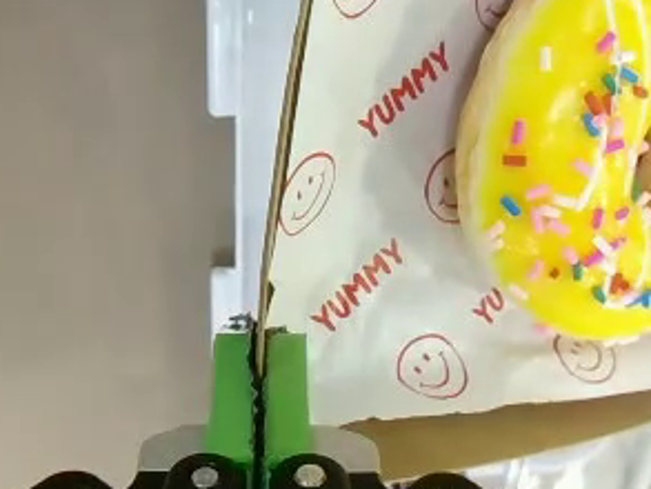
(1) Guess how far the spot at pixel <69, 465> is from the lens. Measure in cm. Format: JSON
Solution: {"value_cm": 57.5}
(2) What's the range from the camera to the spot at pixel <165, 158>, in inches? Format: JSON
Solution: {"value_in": 18.8}
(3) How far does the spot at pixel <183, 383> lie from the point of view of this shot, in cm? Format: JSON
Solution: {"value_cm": 55.1}
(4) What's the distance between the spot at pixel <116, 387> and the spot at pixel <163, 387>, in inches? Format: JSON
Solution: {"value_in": 1.3}
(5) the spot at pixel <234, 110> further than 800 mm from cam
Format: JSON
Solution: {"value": false}
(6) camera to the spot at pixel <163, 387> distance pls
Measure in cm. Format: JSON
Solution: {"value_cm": 55.2}
